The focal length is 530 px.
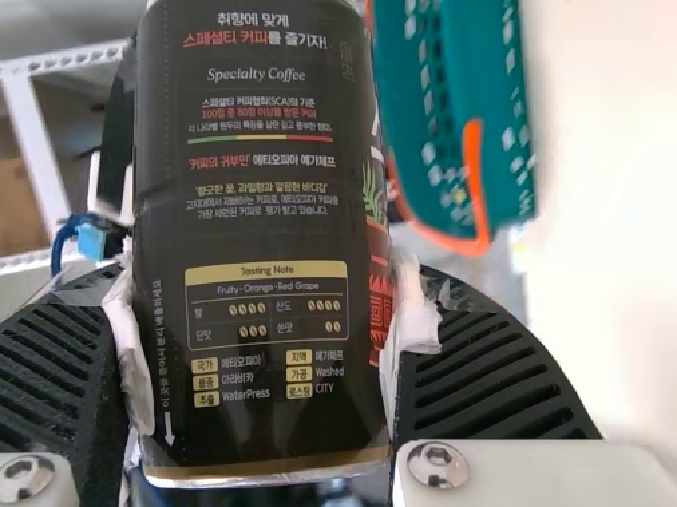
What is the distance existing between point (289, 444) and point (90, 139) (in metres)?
1.297

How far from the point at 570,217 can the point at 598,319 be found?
0.301 feet

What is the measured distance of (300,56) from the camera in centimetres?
10.4

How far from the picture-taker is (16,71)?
0.908m

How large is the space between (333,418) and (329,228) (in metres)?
0.035

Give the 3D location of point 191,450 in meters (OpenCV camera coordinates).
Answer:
(-0.027, 0.036, 0.093)

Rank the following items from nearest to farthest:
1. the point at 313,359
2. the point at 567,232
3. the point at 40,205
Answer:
the point at 313,359 → the point at 567,232 → the point at 40,205

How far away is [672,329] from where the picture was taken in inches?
14.90

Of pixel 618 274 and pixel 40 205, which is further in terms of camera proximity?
pixel 40 205

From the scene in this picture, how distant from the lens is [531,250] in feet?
1.823

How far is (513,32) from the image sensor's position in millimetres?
483

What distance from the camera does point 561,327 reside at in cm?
52.8

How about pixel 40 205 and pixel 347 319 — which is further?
pixel 40 205

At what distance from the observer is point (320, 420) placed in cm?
9.5

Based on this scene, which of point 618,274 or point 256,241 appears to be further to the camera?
point 618,274

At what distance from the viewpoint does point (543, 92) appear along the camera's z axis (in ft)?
1.559

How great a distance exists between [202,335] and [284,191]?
31mm

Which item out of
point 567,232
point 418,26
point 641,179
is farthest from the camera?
point 418,26

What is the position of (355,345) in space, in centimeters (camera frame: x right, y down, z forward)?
(0.3, 1.7, 9.9)

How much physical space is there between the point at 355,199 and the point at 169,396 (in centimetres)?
5.1

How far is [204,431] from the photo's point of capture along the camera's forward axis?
93mm

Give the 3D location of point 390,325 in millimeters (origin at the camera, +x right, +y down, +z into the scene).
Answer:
(10, 14, 102)

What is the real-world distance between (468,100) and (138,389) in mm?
438
